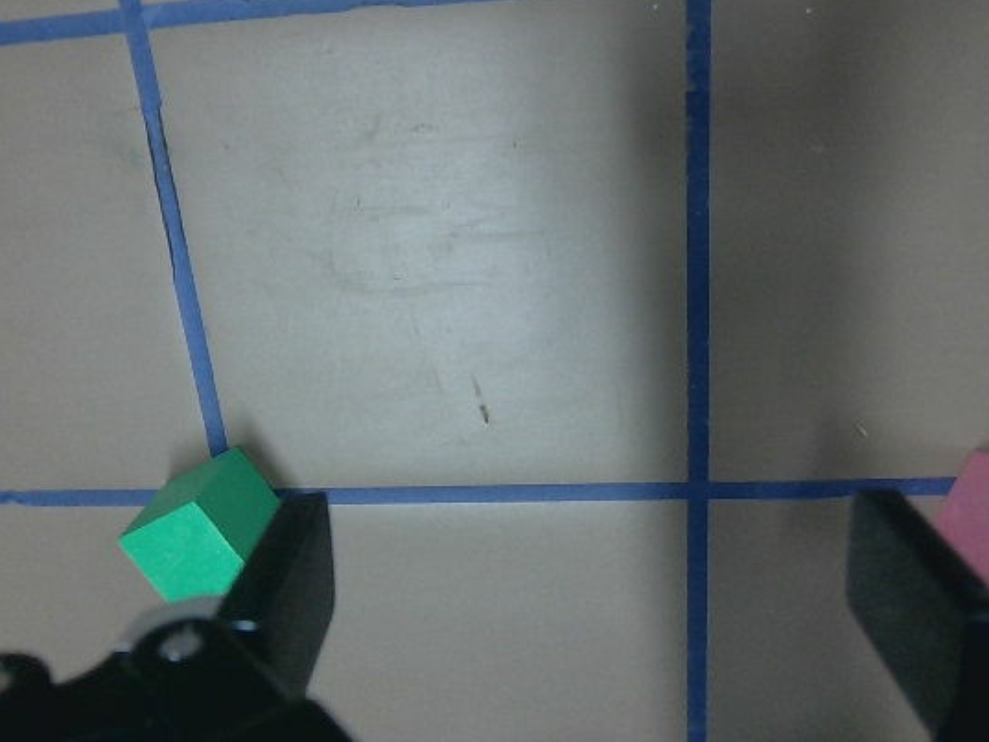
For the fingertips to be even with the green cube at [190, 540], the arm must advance 21.0 centimeters.
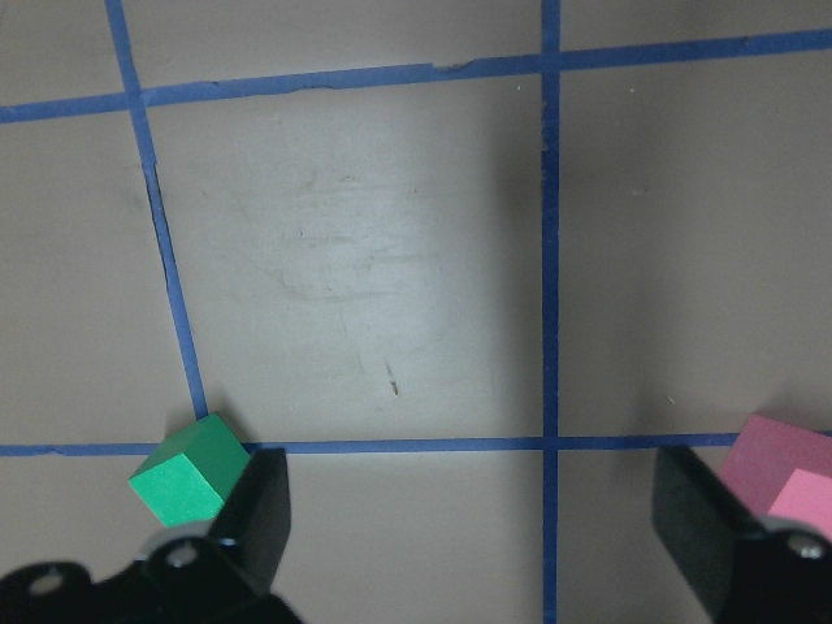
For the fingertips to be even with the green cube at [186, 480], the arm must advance 19.8 centimeters.
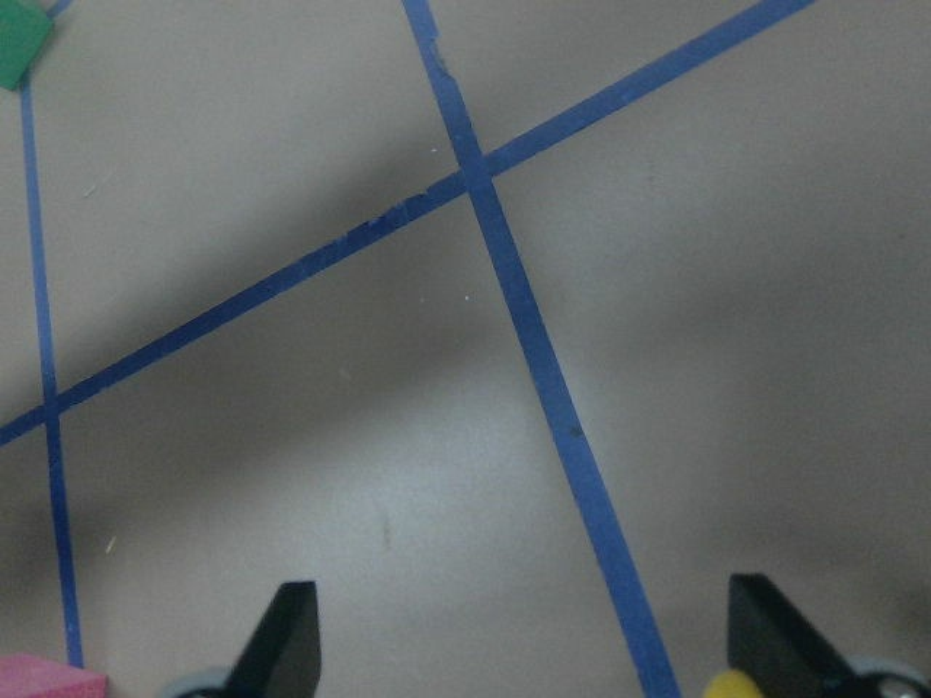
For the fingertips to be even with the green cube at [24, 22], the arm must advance 23.9 centimeters.
